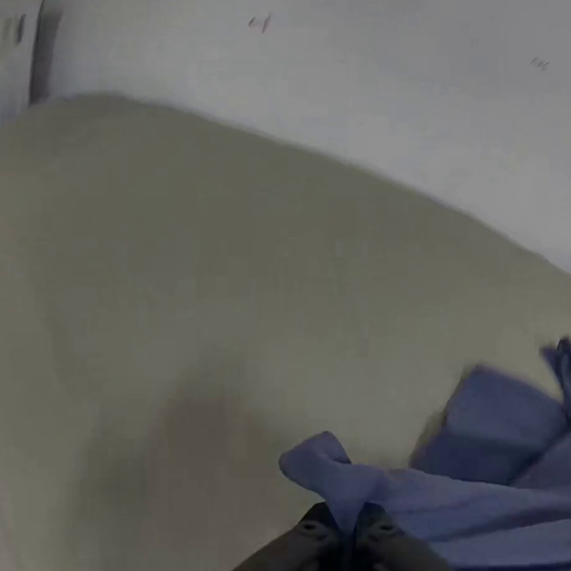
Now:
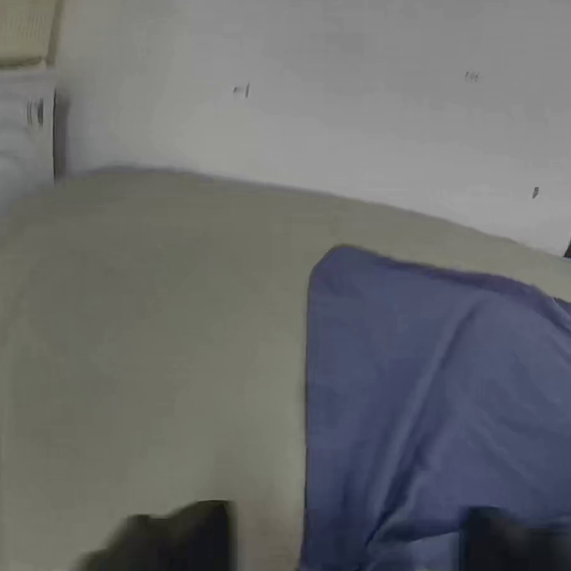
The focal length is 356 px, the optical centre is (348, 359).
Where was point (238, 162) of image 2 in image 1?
[242, 106]
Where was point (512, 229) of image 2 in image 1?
[540, 243]
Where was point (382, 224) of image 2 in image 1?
[400, 218]
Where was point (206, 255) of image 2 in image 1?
[153, 256]
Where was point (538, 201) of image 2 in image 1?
out of view
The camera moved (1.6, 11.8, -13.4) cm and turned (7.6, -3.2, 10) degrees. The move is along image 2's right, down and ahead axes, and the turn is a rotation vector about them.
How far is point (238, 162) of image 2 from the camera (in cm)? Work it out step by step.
In image 1: (242, 106)
Lens distortion: too large to triangulate
Depth by eye ≈ 93.6 cm
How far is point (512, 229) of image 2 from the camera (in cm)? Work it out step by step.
In image 1: (540, 243)
Lens distortion: too large to triangulate
Depth by eye ≈ 109.5 cm
